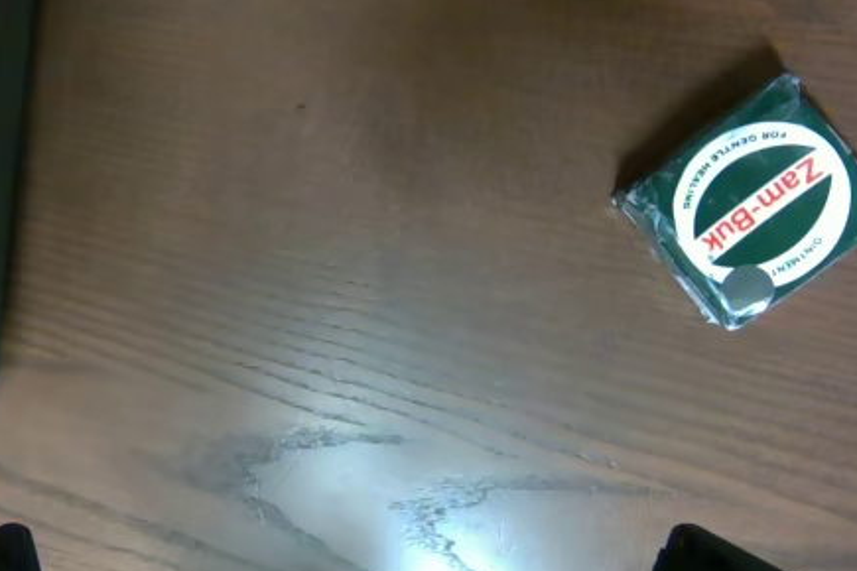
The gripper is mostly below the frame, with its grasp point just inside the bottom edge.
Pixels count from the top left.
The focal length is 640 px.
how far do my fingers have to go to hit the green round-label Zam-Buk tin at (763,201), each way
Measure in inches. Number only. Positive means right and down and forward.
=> (5.7, -0.7, 5.6)
